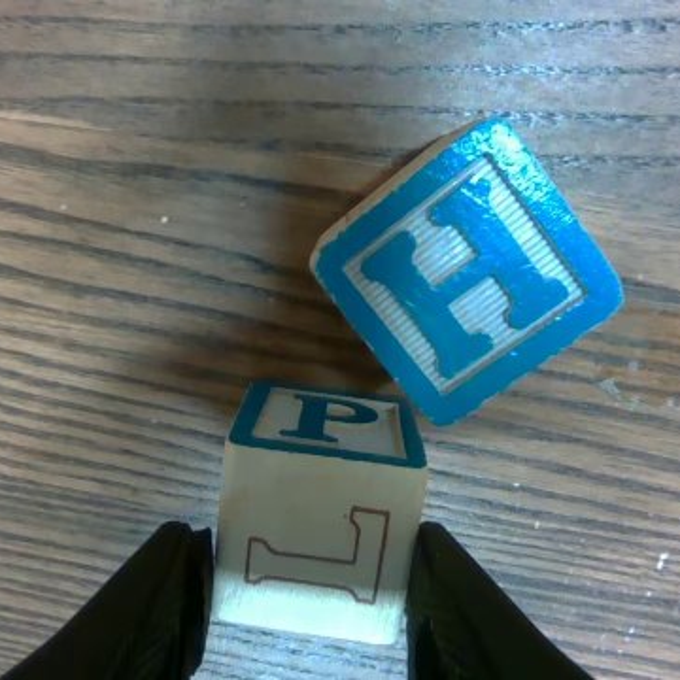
1. What lateral offset do the fingertips have to make up to be aligned with the blue cube @ 467,276? Tell me briefly.
That's 0.024m to the right.
2. What left-right shift would put the TCP in line with the whitish wooden cube @ 325,465? Tell me briefly.
For the whitish wooden cube @ 325,465: 0.006m to the right.
3. In the gripper's own frame, what's the up/down move from the current aim to the blue cube @ 467,276? Tell me briefly.
Should be 0.045m up.
